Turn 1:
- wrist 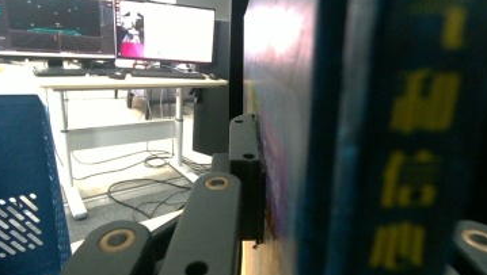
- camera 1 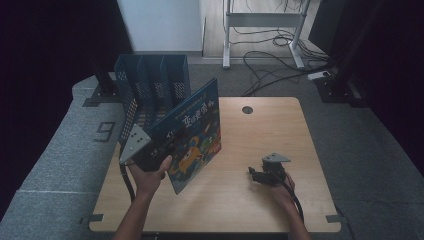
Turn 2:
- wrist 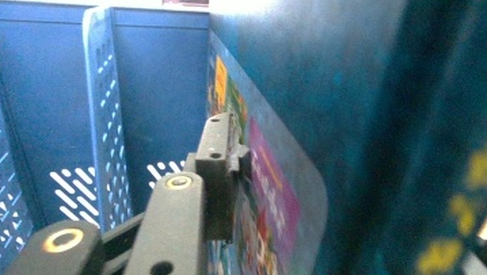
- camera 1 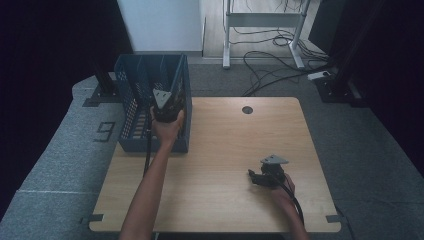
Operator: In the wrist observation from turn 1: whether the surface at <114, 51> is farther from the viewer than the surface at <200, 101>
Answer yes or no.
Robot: No
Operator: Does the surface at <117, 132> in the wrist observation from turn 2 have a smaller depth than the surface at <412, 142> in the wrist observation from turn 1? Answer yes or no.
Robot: No
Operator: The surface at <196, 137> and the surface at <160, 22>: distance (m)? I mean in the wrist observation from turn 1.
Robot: 0.89 m
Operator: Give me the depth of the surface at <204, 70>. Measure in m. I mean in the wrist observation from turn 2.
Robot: 0.25 m
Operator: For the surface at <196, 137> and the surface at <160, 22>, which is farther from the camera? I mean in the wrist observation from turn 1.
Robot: The surface at <196, 137>
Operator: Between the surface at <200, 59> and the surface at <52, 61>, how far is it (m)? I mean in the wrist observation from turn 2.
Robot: 0.11 m
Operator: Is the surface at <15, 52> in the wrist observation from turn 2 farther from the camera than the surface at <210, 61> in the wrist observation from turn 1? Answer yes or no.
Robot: No
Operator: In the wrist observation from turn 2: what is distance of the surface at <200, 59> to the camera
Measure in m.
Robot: 0.24 m
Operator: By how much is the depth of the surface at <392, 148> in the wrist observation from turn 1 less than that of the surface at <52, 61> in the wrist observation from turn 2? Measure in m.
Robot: 0.18 m
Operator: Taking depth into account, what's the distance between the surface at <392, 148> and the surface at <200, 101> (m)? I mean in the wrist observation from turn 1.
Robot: 2.25 m
